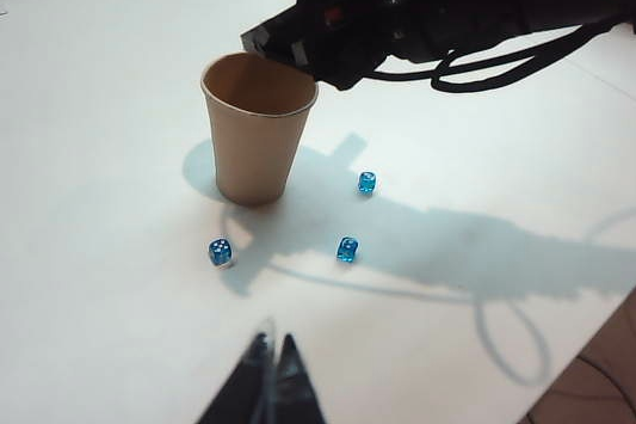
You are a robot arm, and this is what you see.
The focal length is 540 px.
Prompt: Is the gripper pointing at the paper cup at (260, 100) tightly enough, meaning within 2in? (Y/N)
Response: N

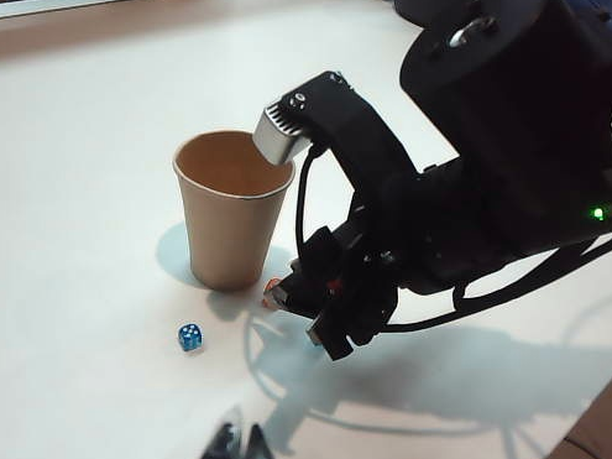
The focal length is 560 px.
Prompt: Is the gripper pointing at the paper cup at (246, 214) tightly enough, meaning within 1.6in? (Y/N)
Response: N

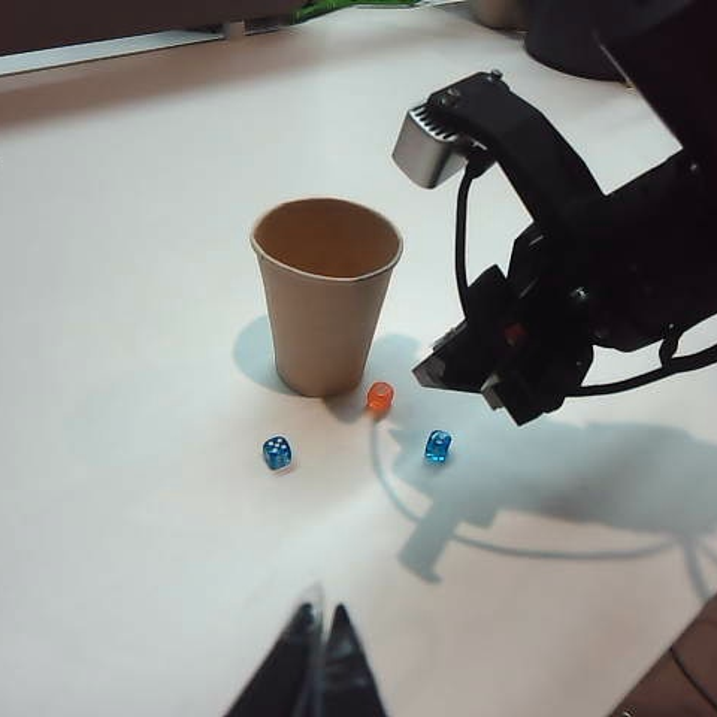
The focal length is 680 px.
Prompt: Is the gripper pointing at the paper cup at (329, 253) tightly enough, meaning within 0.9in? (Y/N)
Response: N

